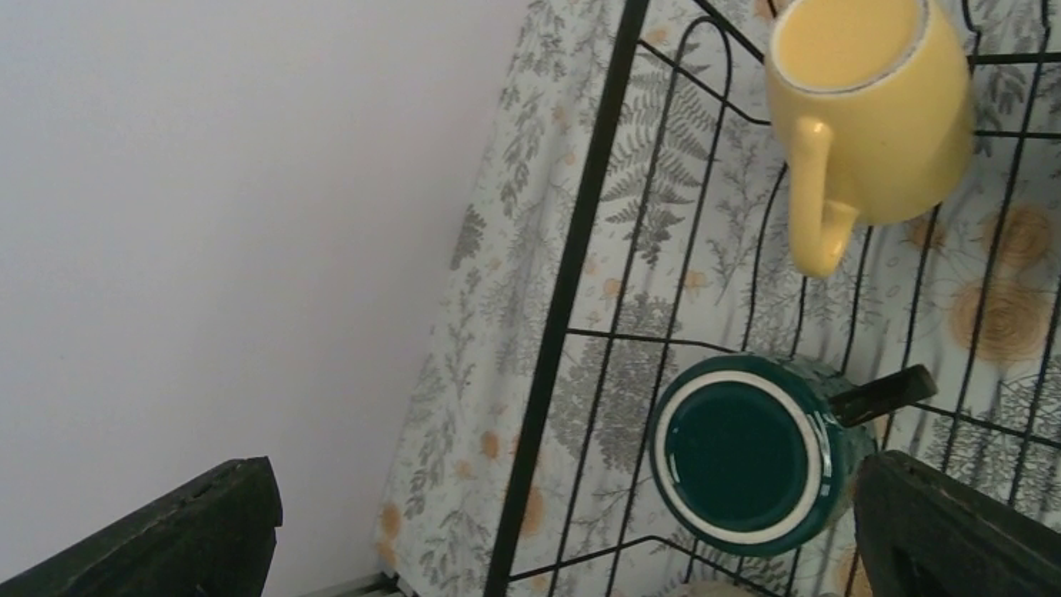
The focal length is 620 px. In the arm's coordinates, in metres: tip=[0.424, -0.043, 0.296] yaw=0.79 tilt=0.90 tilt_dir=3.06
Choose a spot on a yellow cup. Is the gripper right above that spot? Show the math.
Yellow cup: pixel (870, 97)
Where the gripper would land: (918, 421)
Error right in the picture: about 0.021 m (measured parallel to the ground, though from here the point appears left of the landing spot)
Error up in the picture: about 0.118 m
Picture right, in the arm's axes = (cos(yaw), sin(yaw)) = (cos(0.79), sin(0.79)) = (0.704, 0.710)
Picture up, in the arm's axes = (-sin(yaw), cos(yaw)) = (-0.710, 0.704)
Move = error right * picture right + error up * picture up = 0.021 * (0.704, 0.710) + 0.118 * (-0.710, 0.704) = (-0.069, 0.098) m
Goal = tip + move = (0.424, -0.043) + (-0.069, 0.098) = (0.355, 0.055) m
Length of the move = sqrt((-0.069)^2 + 0.098^2) = 0.120 m
Lined up (within 0.02 m)? 0.120 >= 0.02, so no
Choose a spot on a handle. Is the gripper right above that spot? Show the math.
Handle: pixel (818, 217)
Where the gripper would land: (918, 421)
Error right in the picture: about -0.011 m
Error up in the picture: about 0.086 m
Picture right, in the arm's axes = (cos(yaw), sin(yaw)) = (cos(0.79), sin(0.79)) = (0.704, 0.710)
Picture up, in the arm's axes = (-sin(yaw), cos(yaw)) = (-0.710, 0.704)
Move = error right * picture right + error up * picture up = -0.011 * (0.704, 0.710) + 0.086 * (-0.710, 0.704) = (-0.069, 0.053) m
Goal = tip + move = (0.424, -0.043) + (-0.069, 0.053) = (0.355, 0.010) m
Length of the move = sqrt((-0.069)^2 + 0.053^2) = 0.087 m
Lined up (within 0.02 m)? 0.087 >= 0.02, so no
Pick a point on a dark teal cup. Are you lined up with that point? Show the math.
Dark teal cup: pixel (764, 440)
Where the gripper would land: (918, 421)
Error right in the picture: about -0.038 m
Error up in the picture: about -0.004 m
Picture right, in the arm's axes = (cos(yaw), sin(yaw)) = (cos(0.79), sin(0.79)) = (0.704, 0.710)
Picture up, in the arm's axes = (-sin(yaw), cos(yaw)) = (-0.710, 0.704)
Move = error right * picture right + error up * picture up = -0.038 * (0.704, 0.710) + (-0.004) * (-0.710, 0.704) = (-0.024, -0.030) m
Goal = tip + move = (0.424, -0.043) + (-0.024, -0.030) = (0.400, -0.073) m
Length of the move = sqrt((-0.024)^2 + (-0.030)^2) = 0.038 m
Lined up (within 0.02 m)? 0.038 >= 0.02, so no
